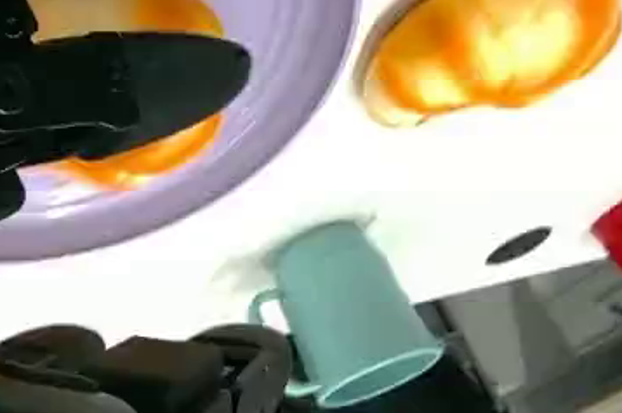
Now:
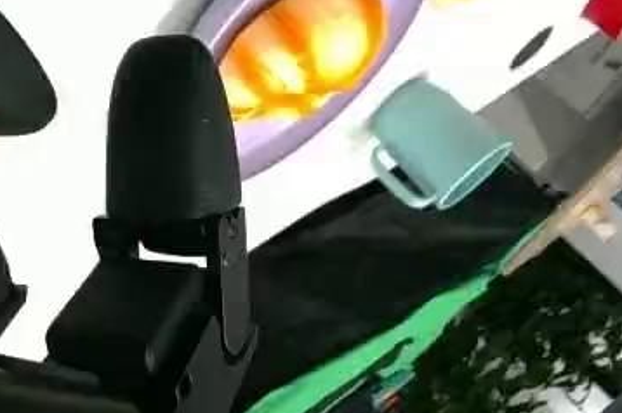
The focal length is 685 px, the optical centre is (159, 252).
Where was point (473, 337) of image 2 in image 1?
out of view
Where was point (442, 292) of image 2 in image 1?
out of view
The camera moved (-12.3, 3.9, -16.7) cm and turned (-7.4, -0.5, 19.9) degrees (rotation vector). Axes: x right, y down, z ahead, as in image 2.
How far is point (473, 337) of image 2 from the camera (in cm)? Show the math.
In image 1: out of view, so can't triangulate
Estimated depth ≈ 425.1 cm
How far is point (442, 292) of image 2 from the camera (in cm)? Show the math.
In image 1: out of view, so can't triangulate
Estimated depth ≈ 107.6 cm
